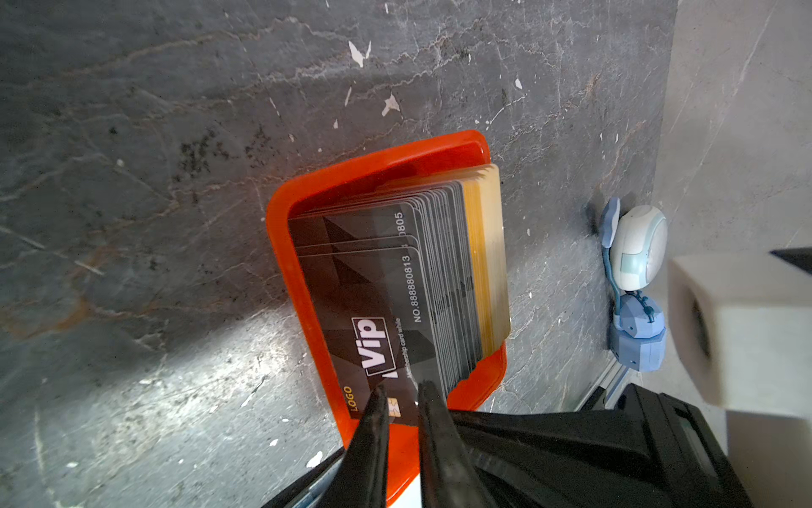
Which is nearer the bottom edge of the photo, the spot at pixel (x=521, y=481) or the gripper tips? The spot at pixel (x=521, y=481).
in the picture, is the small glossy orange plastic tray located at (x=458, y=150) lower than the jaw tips No.
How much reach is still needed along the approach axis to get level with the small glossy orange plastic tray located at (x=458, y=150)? 5.9 cm.
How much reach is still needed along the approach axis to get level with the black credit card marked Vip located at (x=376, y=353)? 2.9 cm.
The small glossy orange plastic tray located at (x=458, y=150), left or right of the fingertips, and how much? Right: 2.3 cm.
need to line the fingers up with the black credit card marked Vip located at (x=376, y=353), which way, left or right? Left.
